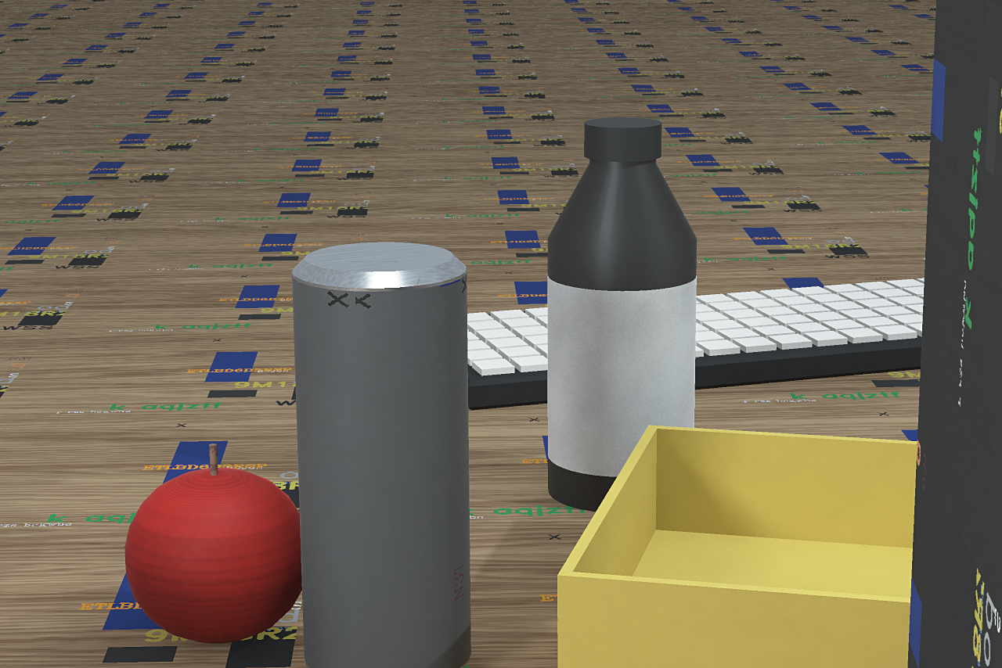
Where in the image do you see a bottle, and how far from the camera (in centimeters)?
(617, 312), 78.2 centimeters

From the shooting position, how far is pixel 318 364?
611 millimetres

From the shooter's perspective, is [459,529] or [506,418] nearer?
[459,529]

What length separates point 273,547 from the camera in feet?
2.15

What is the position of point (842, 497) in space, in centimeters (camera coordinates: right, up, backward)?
(12.5, -6.0, -75.3)

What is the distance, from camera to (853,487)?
0.75 metres

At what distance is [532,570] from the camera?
0.74 m

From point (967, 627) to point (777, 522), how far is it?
38.3 centimetres

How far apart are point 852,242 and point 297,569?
0.73m

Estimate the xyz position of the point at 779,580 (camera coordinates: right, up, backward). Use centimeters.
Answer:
(9.8, -8.6, -72.0)

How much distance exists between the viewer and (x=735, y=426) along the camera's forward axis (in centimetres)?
91.6

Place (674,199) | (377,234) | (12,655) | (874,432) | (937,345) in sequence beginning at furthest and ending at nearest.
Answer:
(377,234) → (874,432) → (674,199) → (12,655) → (937,345)

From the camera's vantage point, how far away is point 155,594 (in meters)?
0.65

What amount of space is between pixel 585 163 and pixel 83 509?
35.06 inches

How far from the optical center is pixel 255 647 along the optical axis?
672 mm

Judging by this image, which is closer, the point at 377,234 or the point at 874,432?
the point at 874,432

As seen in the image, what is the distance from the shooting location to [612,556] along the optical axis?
2.242 ft

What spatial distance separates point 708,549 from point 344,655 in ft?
0.57
